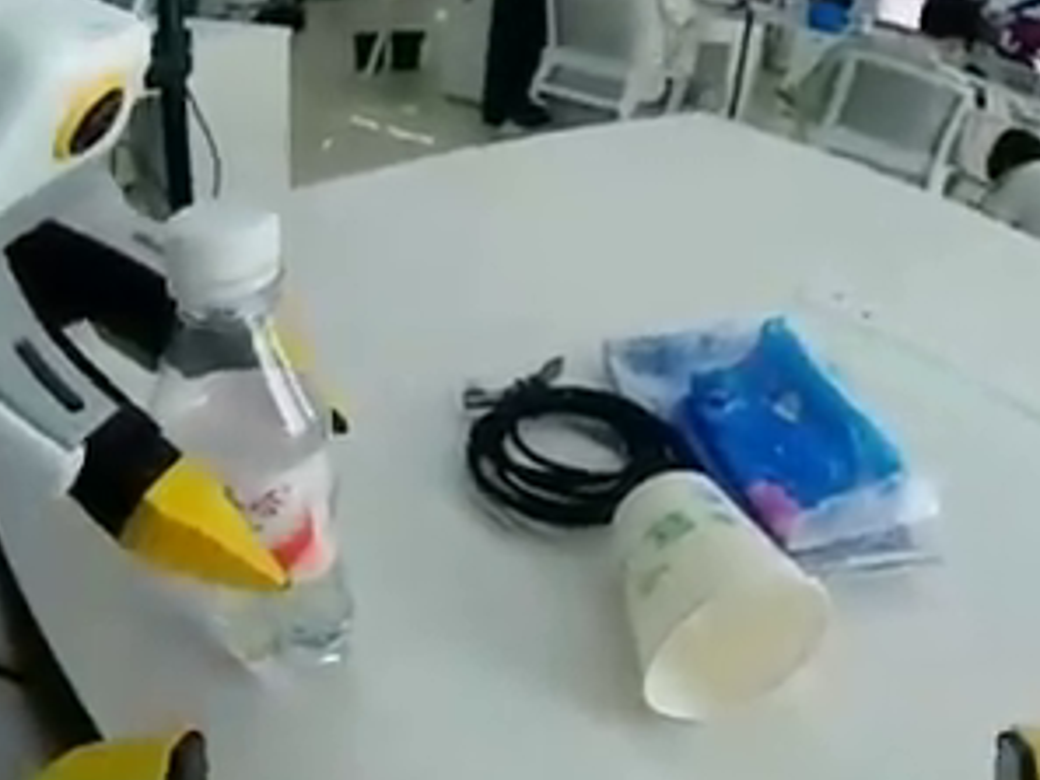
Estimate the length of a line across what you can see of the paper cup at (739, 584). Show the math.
True size ≈ 6.4 cm
Opposite edges: (629, 608), (804, 571)
Size in pixels = √((804 − 629)² + (608 − 571)²) = 179 px
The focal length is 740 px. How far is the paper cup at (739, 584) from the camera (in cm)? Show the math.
Distance from the camera = focal length × true size ÷ size in pixels = 740 × 6.4 ÷ 179 = 26.5 cm
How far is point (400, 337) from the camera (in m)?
0.467
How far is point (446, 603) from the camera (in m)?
0.300
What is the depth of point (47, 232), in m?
0.175
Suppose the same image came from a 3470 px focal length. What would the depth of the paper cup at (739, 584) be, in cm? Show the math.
Distance from the camera = focal length × true size ÷ size in pixels = 3470 × 6.4 ÷ 179 = 124.1 cm
